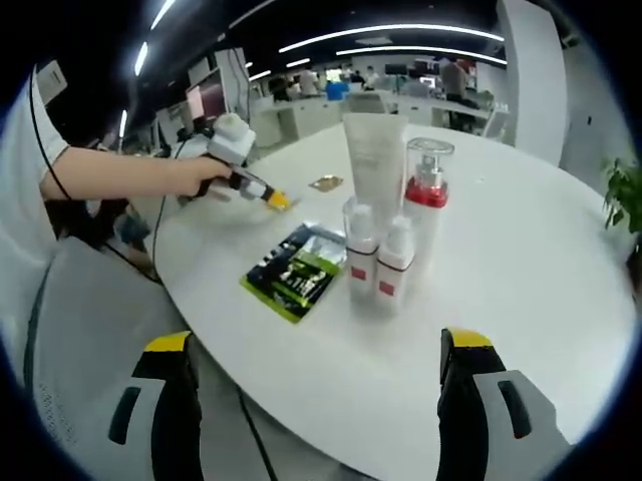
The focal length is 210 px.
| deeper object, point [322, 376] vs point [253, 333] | point [253, 333] |
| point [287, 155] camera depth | 70.2 centimeters |
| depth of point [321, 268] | 28.3 centimeters |
